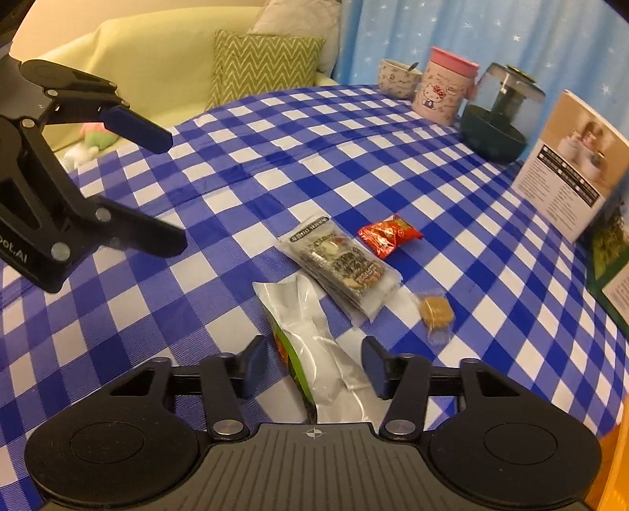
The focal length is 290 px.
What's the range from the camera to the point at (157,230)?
Approximately 119 mm
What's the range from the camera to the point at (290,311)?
Approximately 167 mm
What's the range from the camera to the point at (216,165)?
Approximately 273 mm
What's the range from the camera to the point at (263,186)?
Approximately 262 mm
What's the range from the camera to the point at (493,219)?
Approximately 289 mm
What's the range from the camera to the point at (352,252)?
Approximately 202 mm
